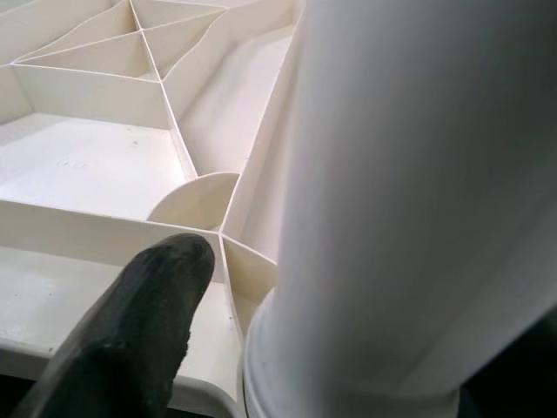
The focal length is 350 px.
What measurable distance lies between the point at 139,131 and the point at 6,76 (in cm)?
9.0

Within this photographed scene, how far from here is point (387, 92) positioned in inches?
2.67

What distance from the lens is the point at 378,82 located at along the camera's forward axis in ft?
0.229

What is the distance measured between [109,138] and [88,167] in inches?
1.12

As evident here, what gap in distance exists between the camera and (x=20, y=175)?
0.617ft

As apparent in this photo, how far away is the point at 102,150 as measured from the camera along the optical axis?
0.210 meters

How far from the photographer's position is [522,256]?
0.055 metres

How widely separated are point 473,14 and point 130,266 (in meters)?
0.079

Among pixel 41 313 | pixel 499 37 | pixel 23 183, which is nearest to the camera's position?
pixel 499 37

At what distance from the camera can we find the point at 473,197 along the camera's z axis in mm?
60

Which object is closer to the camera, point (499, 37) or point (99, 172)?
point (499, 37)

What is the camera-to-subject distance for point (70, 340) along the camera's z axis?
59 mm

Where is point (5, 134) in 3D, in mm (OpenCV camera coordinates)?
(-169, -42, 216)

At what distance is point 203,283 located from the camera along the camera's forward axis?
82 millimetres

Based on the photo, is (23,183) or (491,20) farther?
(23,183)

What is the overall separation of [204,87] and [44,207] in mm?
164

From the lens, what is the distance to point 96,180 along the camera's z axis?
18.8cm

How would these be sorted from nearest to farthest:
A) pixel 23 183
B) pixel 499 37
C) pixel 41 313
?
1. pixel 499 37
2. pixel 41 313
3. pixel 23 183

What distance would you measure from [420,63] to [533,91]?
1.8 cm

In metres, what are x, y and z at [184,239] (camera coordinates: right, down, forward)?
(-0.024, 0.009, 0.089)

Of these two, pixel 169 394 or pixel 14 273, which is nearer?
pixel 169 394

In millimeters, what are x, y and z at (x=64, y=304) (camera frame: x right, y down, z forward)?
(-78, 37, 127)
